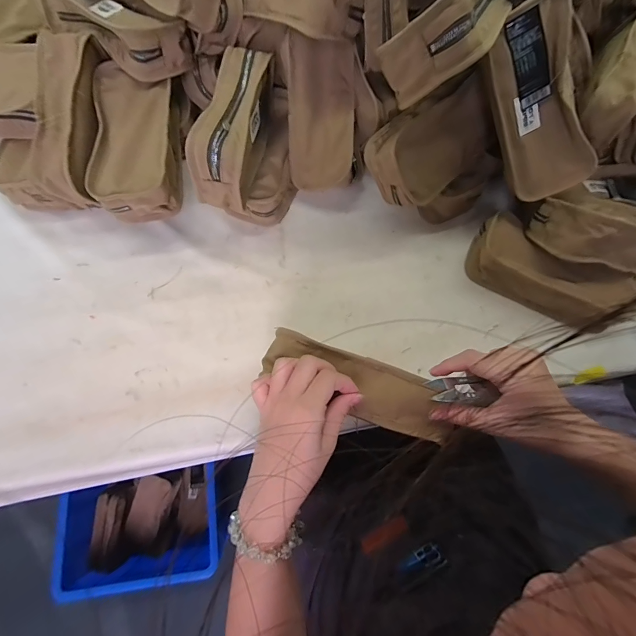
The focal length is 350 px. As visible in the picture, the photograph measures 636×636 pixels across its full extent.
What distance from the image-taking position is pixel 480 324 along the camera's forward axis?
0.437 m

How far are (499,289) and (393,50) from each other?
11.85 inches

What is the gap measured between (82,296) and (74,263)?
4.6 centimetres

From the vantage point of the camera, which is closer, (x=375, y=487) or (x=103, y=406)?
(x=103, y=406)

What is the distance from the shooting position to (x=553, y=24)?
344 millimetres

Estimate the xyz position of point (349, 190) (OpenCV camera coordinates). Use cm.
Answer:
(4.4, -17.9, 49.3)

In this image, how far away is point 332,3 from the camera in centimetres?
36.0

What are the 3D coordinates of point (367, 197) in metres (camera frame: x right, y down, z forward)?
(0.069, -0.169, 0.492)

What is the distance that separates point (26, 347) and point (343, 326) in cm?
37.1

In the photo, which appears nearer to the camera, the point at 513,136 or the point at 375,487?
the point at 513,136

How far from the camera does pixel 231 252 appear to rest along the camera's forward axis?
1.499 feet

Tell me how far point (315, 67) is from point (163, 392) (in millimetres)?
426

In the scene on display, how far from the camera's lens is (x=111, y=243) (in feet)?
1.482

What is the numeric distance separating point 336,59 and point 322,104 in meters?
0.059

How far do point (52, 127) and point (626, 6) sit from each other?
0.791 m

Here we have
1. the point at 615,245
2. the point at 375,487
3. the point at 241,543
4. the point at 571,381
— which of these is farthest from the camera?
the point at 375,487

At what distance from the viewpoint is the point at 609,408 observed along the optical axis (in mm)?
810

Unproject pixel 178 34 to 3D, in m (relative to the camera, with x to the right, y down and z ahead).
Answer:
(-0.163, -0.333, 0.411)

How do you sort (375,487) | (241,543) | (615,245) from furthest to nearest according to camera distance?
(375,487) → (615,245) → (241,543)

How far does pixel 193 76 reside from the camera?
458 mm

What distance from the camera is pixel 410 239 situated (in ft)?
1.561

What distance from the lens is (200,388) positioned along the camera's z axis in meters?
0.400

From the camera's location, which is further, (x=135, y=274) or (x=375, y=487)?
(x=375, y=487)
